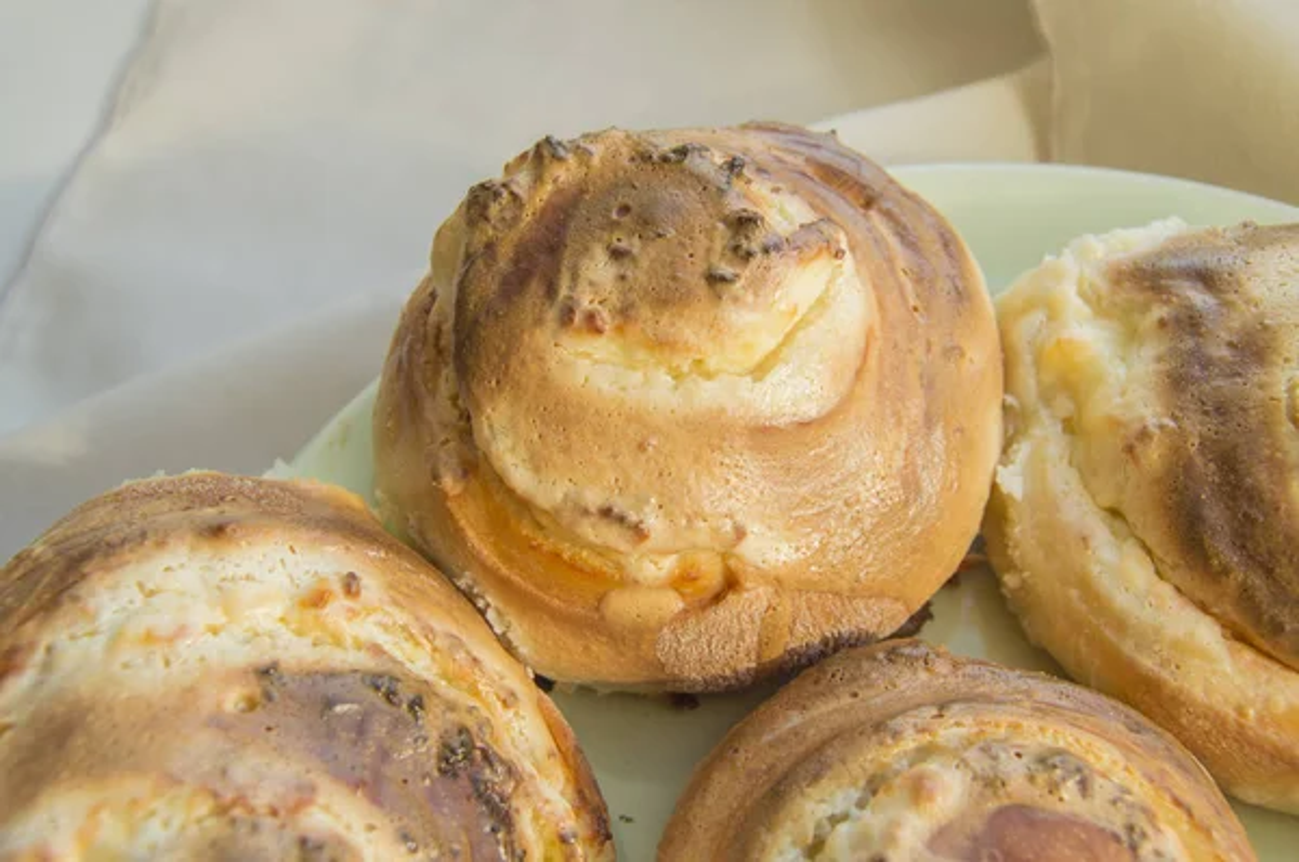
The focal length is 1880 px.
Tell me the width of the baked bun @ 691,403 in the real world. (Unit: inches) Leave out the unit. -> 3.4
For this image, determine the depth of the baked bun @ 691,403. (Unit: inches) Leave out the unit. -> 9.9
